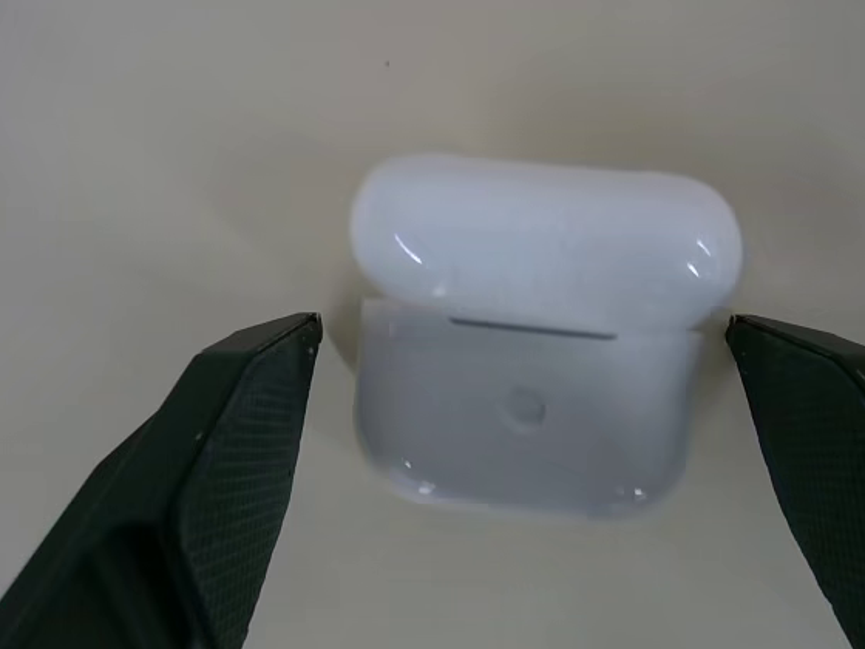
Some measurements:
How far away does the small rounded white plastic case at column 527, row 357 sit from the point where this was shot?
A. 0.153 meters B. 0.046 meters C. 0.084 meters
C
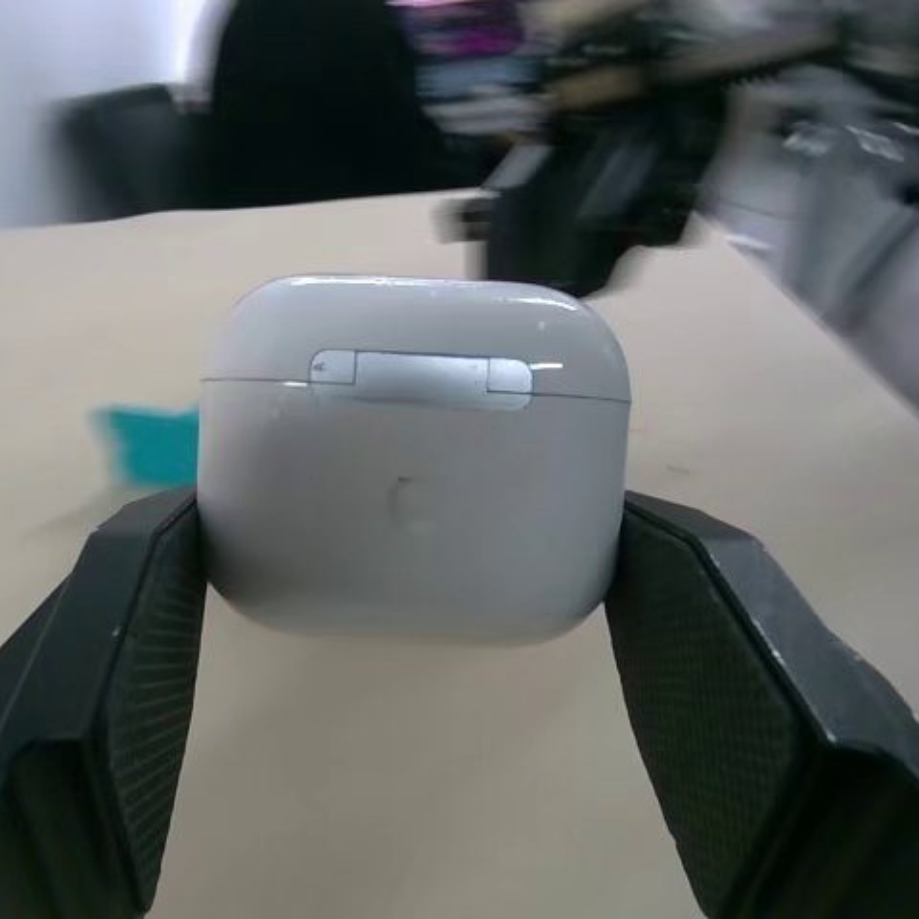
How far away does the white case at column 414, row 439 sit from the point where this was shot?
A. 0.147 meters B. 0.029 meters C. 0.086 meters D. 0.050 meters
C
